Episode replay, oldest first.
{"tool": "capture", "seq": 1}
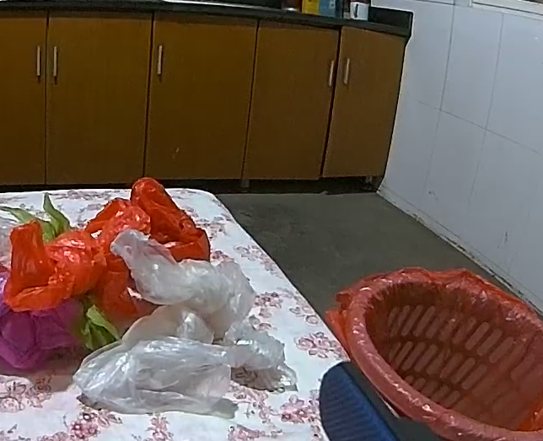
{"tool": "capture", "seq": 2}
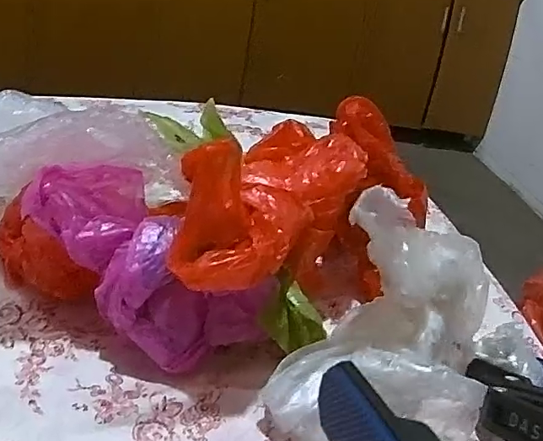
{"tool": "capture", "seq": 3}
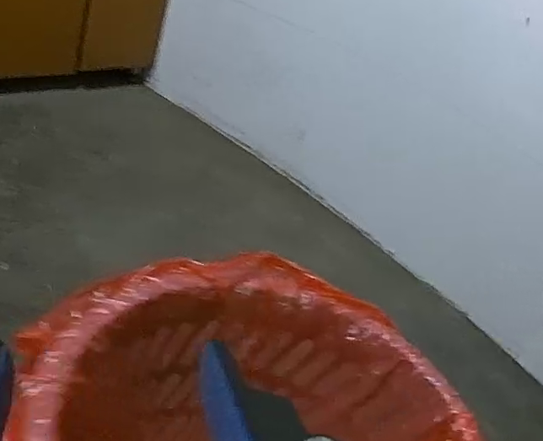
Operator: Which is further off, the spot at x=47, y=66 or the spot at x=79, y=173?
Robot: Of the spot at x=47, y=66 and the spot at x=79, y=173, the one sitting further away is the spot at x=47, y=66.
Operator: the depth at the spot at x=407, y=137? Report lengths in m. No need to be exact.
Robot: As far as I can tell, the spot at x=407, y=137 is 1.5 metres from the camera.
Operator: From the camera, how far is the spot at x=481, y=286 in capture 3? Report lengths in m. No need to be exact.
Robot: The estimated depth of the spot at x=481, y=286 in capture 3 from the camera is 1.4 metres.
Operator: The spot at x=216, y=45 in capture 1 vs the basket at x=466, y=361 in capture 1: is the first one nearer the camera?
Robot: no
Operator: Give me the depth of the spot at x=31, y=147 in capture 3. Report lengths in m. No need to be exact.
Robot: The spot at x=31, y=147 in capture 3 has a depth from the camera of 1.4 metres.
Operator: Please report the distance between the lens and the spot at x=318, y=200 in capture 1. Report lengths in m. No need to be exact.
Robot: The range from the camera to the spot at x=318, y=200 in capture 1 is 2.3 metres.
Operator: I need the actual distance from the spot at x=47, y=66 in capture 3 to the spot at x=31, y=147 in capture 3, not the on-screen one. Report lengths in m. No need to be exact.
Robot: The estimated distance from the spot at x=31, y=147 in capture 3 to the spot at x=47, y=66 in capture 3 is 0.5 metres.
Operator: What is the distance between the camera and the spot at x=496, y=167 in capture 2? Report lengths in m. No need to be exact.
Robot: Along the camera's viewing axis, the spot at x=496, y=167 in capture 2 is 2.2 metres out.
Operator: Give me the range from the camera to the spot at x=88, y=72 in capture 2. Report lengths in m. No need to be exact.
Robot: Looking through the camera, the spot at x=88, y=72 in capture 2 is about 1.6 metres away.
